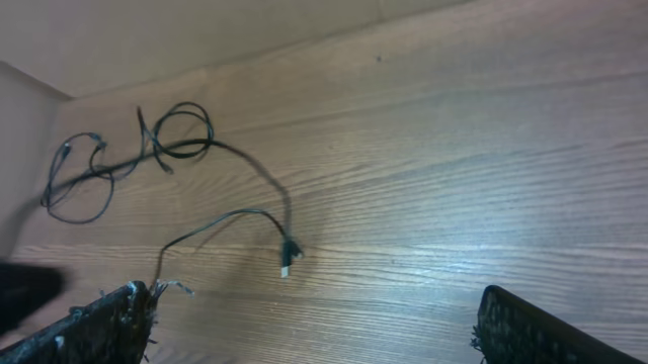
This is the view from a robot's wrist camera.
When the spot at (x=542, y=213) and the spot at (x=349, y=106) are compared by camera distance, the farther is the spot at (x=349, y=106).
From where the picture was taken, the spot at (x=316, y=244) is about nineteen inches away.
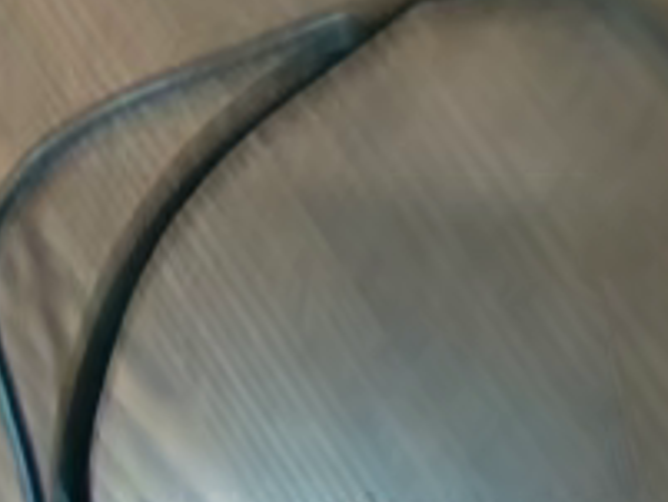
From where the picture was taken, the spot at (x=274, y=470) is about nine inches away.
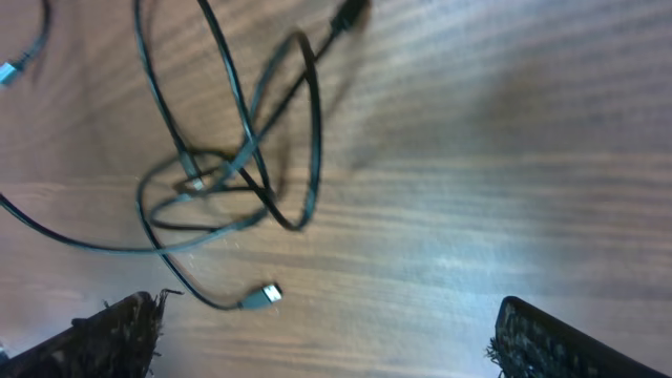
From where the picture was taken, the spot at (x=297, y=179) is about ten inches away.
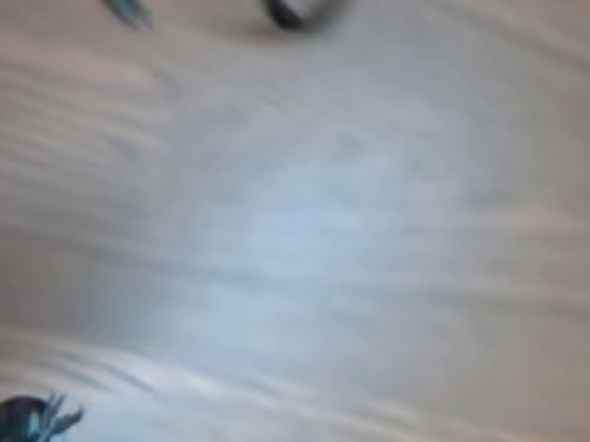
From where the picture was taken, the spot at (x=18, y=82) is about seventeen inches away.
